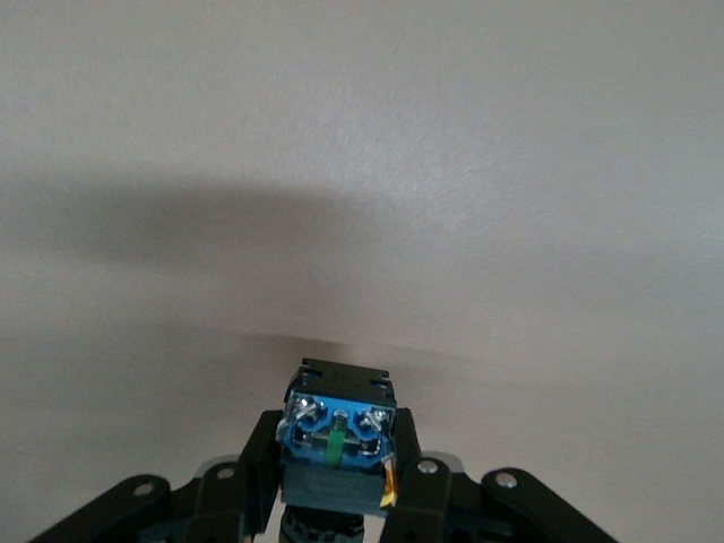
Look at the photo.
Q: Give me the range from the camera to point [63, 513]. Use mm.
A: About 189mm.
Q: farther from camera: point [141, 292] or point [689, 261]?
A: I'd go with point [689, 261].
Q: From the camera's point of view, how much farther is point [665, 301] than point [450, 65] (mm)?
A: Depth difference is 30mm.
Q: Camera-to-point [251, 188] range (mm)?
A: About 174mm from the camera.
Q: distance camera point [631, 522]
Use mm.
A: Maybe 225mm.
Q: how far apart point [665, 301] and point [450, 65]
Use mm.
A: They're about 148mm apart.
